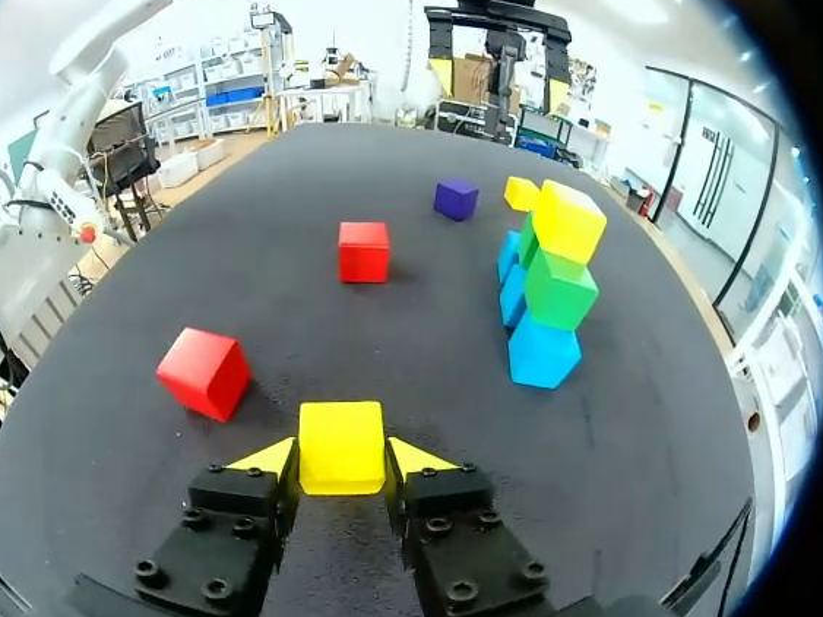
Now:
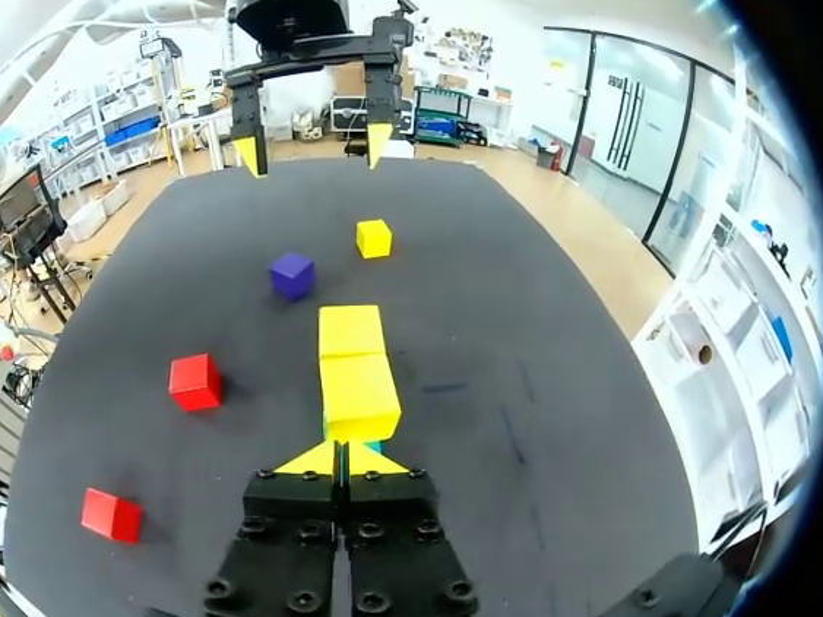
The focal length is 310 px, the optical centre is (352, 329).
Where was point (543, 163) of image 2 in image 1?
[632, 205]
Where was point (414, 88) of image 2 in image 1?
[519, 105]
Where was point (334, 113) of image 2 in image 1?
[438, 115]
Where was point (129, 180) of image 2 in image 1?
[226, 141]
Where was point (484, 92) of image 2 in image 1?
[584, 123]
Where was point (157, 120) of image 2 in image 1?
[260, 90]
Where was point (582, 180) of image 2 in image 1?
[666, 231]
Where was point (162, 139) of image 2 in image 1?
[264, 109]
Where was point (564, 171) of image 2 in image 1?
[651, 219]
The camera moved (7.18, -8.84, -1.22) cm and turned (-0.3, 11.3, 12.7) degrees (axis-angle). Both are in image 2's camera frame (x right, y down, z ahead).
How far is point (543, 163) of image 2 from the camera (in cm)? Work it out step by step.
Match in image 1: (632, 205)
Lens distortion: too large to triangulate
Depth by eye ≈ 319.4 cm
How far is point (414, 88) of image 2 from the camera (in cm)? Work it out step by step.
Match in image 1: (519, 105)
Lens distortion: too large to triangulate
Depth by eye ≈ 283.4 cm
